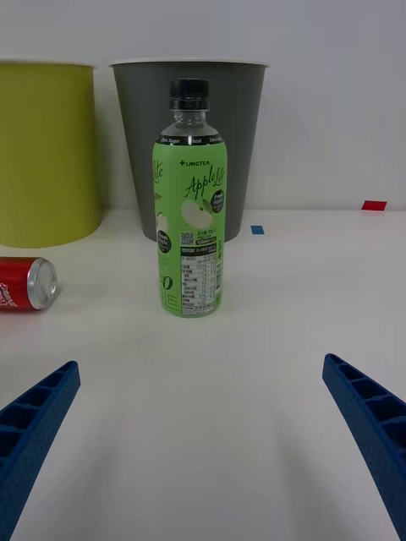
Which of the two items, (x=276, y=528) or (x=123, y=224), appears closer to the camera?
(x=276, y=528)

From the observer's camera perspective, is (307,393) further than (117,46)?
No

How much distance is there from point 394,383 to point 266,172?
43.5 cm

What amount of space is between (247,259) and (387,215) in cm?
33.7

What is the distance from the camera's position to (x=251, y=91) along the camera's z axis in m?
0.406

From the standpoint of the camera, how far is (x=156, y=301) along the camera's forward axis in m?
0.362

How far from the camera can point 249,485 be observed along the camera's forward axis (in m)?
0.194

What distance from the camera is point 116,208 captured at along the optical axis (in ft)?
2.059

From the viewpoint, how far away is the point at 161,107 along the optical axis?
0.380 m

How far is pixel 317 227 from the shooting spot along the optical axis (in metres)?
0.557

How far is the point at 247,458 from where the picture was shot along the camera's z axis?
208mm

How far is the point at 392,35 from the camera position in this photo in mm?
498

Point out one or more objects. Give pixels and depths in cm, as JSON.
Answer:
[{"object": "upright green-label bottle", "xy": [190, 203], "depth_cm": 27.4}]

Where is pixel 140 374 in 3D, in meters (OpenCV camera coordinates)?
(-0.050, 0.084, 0.269)

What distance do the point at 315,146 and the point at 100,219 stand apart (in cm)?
40.0

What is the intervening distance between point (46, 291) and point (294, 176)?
0.466 metres

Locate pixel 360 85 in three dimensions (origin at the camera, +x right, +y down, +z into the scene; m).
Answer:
(0.257, -0.300, 0.531)

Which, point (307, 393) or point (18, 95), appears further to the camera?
point (18, 95)
